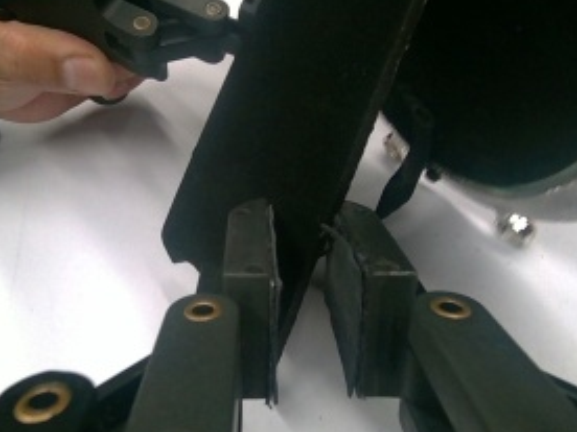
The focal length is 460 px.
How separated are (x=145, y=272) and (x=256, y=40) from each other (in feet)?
0.331

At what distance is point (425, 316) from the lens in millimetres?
70

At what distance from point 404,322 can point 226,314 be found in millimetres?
30

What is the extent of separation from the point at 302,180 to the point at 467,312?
0.043m

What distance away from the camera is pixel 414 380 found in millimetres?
75

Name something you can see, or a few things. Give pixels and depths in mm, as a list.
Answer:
- small metal nut (515, 228): 165 mm

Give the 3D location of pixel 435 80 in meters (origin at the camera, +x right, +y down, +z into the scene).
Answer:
(0.046, -0.043, 0.145)

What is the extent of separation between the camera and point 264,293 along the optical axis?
7.5 cm

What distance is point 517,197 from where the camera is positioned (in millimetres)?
129

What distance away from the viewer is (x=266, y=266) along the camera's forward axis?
77 millimetres

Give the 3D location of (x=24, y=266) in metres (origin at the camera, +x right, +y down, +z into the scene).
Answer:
(-0.114, 0.022, 0.188)

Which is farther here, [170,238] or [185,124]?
[185,124]

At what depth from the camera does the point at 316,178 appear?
3.81 inches

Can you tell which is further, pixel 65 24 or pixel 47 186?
pixel 47 186

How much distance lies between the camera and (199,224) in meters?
0.134

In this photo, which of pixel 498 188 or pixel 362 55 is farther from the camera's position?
pixel 498 188

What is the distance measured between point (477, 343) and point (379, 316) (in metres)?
0.016

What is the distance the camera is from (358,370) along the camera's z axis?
81 millimetres
